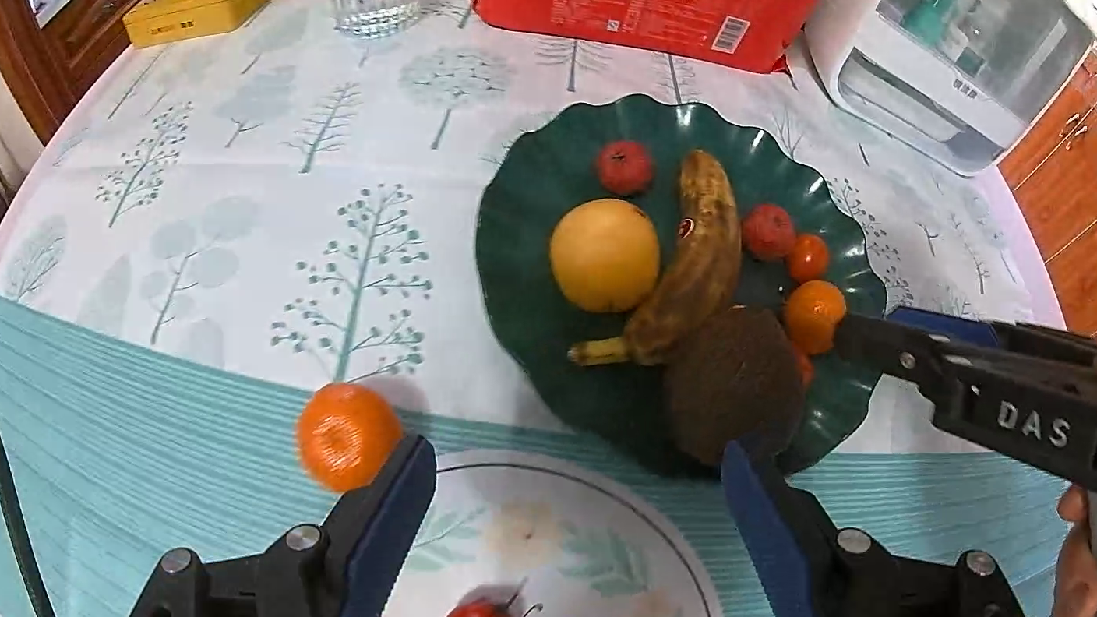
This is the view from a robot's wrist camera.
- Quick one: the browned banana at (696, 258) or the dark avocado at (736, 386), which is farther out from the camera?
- the browned banana
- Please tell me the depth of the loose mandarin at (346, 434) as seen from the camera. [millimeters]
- 165mm
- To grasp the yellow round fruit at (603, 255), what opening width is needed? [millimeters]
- 50mm
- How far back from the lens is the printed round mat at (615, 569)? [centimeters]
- 19.2cm
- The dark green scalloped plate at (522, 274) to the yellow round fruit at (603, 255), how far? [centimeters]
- 4.5cm
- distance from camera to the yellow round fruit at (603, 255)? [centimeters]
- 20.5cm
